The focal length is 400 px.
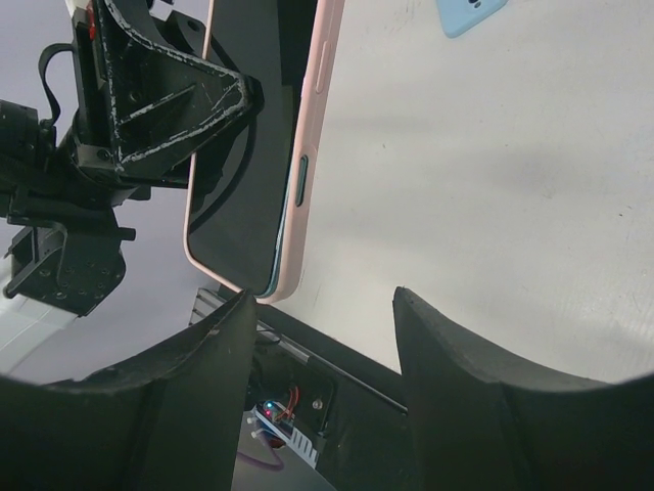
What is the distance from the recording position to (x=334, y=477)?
49.1 centimetres

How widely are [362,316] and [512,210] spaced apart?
22.1cm

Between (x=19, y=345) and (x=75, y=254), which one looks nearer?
(x=75, y=254)

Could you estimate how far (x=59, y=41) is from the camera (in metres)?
0.57

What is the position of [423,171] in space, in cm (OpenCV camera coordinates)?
(11.8, -9.8, 49.1)

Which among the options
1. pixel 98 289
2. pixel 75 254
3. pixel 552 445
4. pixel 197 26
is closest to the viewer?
pixel 552 445

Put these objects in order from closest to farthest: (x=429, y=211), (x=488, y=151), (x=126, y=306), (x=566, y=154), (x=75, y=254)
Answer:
1. (x=75, y=254)
2. (x=566, y=154)
3. (x=488, y=151)
4. (x=429, y=211)
5. (x=126, y=306)

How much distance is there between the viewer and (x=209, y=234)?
0.612 feet

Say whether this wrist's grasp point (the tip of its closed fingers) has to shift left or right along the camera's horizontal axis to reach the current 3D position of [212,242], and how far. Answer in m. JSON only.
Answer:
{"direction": "left", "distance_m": 0.053}

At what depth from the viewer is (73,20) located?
0.700 feet

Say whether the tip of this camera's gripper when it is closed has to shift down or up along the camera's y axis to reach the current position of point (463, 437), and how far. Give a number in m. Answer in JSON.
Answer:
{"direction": "down", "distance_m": 0.017}

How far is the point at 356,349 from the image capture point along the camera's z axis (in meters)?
0.51

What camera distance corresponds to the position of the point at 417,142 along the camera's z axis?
505 millimetres

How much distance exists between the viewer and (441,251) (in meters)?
0.45

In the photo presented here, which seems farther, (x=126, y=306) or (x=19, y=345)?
(x=126, y=306)

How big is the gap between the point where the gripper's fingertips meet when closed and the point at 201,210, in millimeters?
82

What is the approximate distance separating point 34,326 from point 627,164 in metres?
0.51

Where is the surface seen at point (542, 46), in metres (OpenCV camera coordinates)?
(0.226, -0.216, 0.417)

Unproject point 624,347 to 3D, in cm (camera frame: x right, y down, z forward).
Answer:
(24.4, 7.9, 32.4)

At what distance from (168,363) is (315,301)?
0.50m

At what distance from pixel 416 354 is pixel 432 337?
0.02 m

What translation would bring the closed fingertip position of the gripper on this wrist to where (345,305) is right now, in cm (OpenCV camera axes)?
(2.5, 5.6, 38.9)

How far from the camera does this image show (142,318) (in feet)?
2.48

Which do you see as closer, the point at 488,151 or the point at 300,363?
the point at 488,151

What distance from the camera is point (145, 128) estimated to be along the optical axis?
0.20m

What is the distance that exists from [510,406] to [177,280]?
2.635ft

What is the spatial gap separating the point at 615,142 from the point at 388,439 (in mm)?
377
